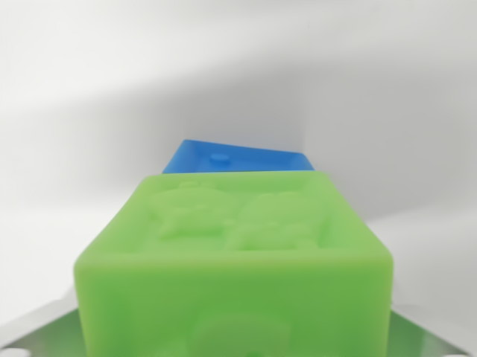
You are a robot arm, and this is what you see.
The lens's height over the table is 0.160 metres.
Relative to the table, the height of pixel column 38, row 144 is 0.000 metres.
